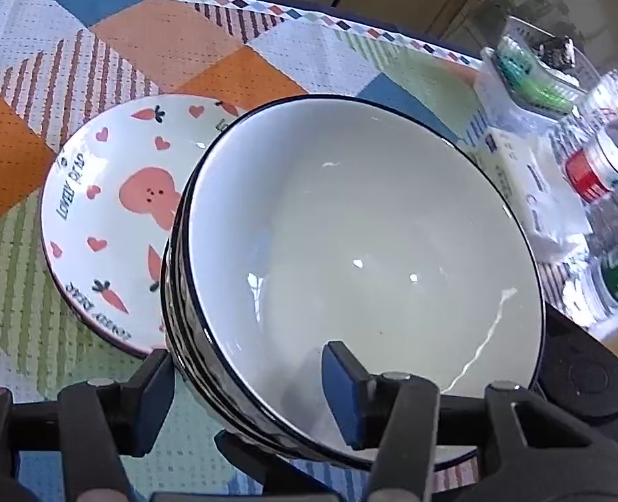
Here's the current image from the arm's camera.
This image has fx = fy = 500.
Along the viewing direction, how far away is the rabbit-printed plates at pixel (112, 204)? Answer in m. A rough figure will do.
About 0.31 m
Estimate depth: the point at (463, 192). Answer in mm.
About 169 mm
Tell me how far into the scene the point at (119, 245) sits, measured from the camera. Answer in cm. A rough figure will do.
About 30 cm
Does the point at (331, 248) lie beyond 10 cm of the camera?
Yes
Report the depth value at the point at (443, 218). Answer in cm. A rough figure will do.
About 17 cm
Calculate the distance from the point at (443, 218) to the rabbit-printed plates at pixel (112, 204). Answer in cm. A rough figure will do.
About 23 cm
